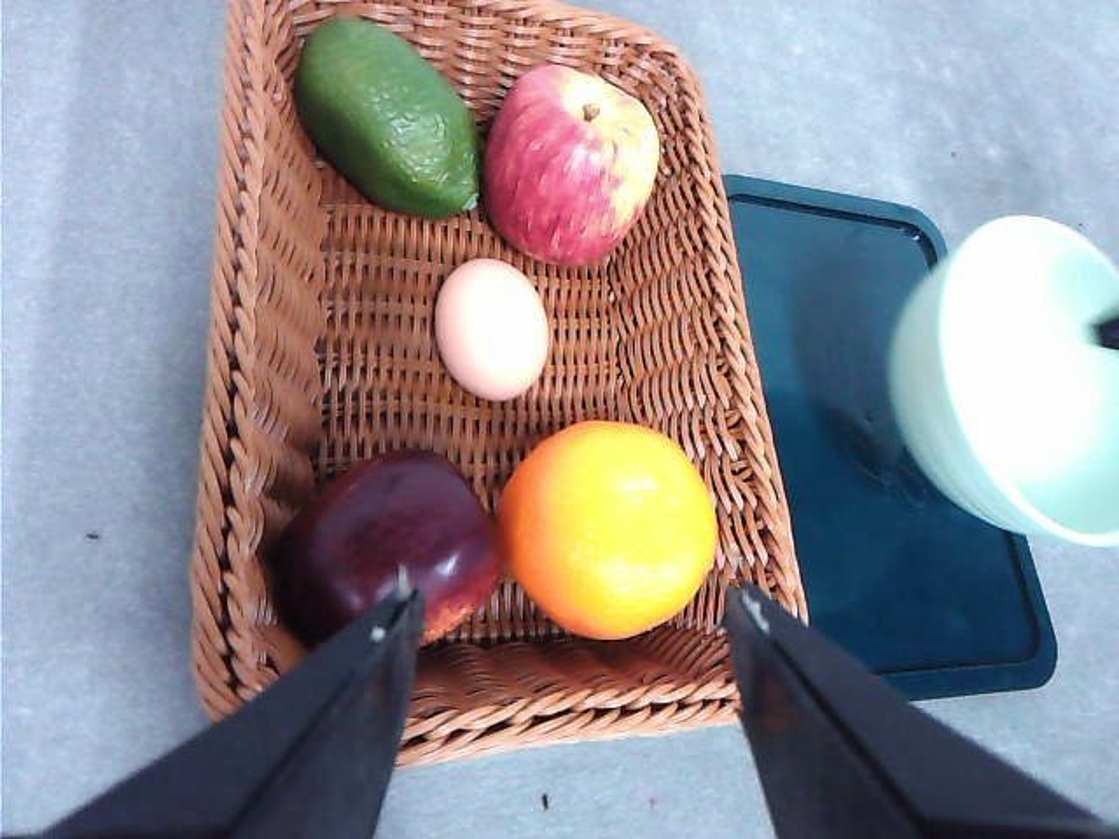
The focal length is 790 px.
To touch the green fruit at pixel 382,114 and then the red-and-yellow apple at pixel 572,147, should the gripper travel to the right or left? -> right
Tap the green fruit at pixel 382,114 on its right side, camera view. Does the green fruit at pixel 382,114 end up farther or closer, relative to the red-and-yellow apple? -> farther
